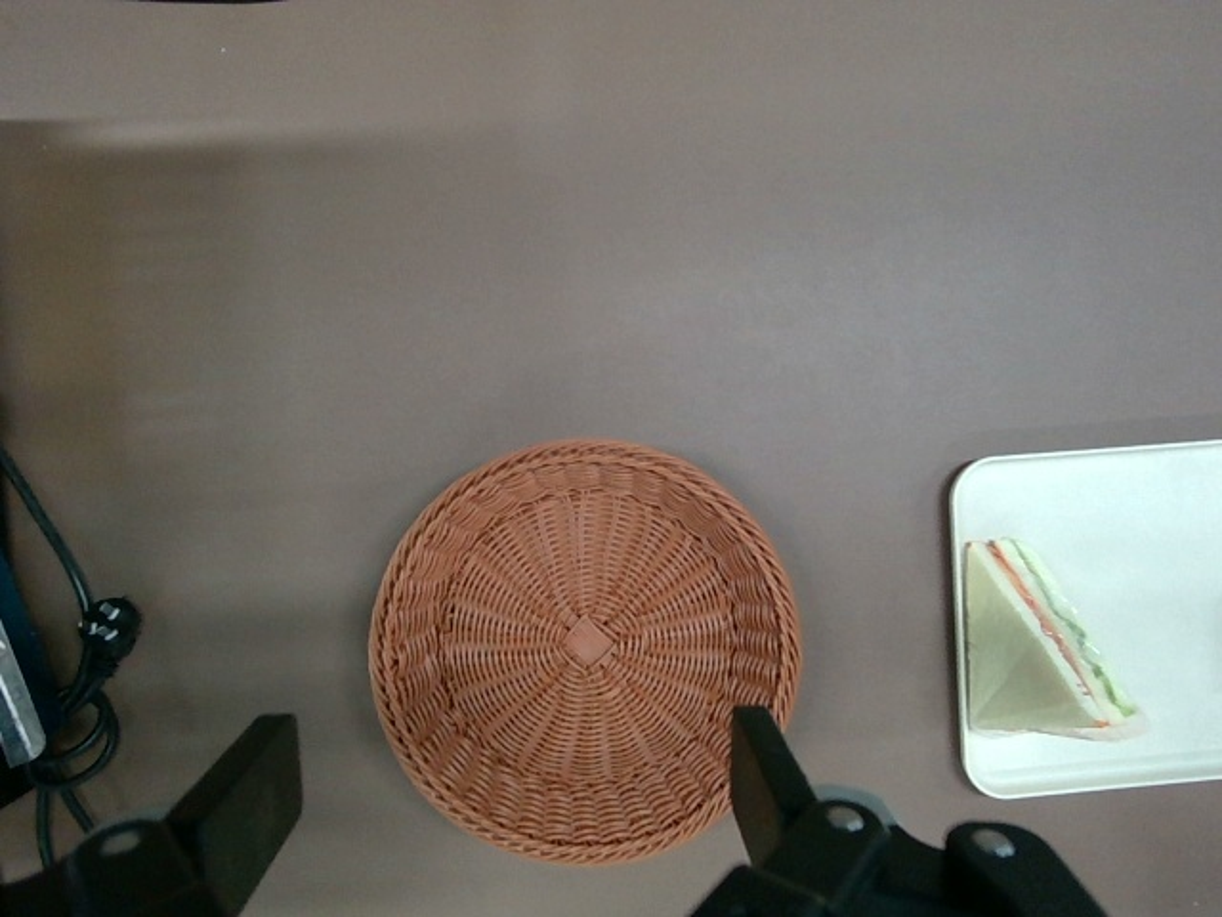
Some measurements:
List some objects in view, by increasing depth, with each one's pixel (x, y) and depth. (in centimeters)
1. triangular sandwich: [1033, 665]; 51.2 cm
2. round wicker basket: [566, 640]; 54.0 cm
3. white rectangular tray: [1133, 535]; 57.3 cm

